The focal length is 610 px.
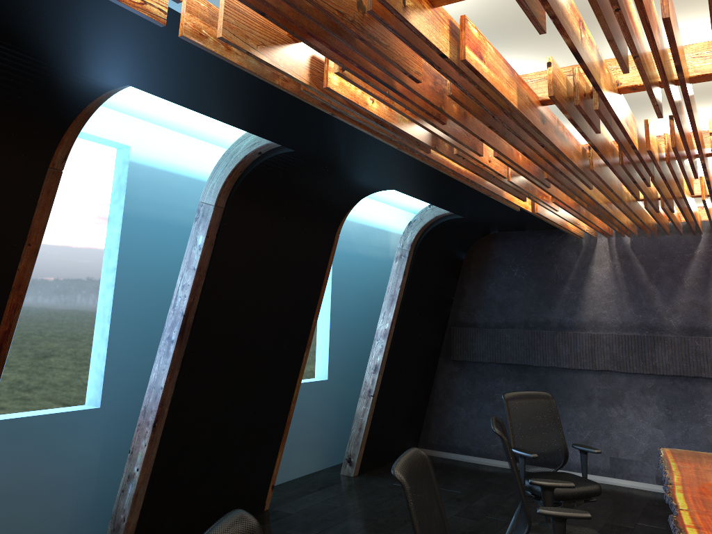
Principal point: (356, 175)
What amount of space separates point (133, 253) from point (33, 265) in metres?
1.84

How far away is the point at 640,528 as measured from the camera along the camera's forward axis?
5.68 m

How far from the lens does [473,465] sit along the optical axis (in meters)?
7.95

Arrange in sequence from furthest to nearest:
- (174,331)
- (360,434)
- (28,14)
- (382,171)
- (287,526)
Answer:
(360,434) → (287,526) → (382,171) → (174,331) → (28,14)

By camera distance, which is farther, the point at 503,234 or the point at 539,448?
the point at 503,234

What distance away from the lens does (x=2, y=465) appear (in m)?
4.33

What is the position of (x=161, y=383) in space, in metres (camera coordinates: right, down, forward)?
(-1.47, 1.57, 4.60)

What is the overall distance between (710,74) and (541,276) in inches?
215

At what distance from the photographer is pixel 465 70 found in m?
2.71

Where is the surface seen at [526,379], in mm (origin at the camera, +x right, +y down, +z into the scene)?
(2231, 2663, 7971)

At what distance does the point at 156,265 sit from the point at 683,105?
472 centimetres

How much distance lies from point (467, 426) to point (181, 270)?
525 centimetres

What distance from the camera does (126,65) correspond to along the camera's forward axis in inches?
120

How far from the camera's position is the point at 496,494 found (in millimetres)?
6664

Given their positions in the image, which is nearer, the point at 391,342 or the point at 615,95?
the point at 615,95

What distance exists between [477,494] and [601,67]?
17.9 feet

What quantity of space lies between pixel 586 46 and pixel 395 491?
569 cm

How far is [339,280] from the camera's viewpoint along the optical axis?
819 cm

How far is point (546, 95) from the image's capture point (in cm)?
348

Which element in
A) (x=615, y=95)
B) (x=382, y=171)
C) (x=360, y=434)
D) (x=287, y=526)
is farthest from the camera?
(x=360, y=434)

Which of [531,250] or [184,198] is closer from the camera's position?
[184,198]

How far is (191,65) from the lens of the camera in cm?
300

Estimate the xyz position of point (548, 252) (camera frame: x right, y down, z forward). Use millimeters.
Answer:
(2575, 1034, 8167)
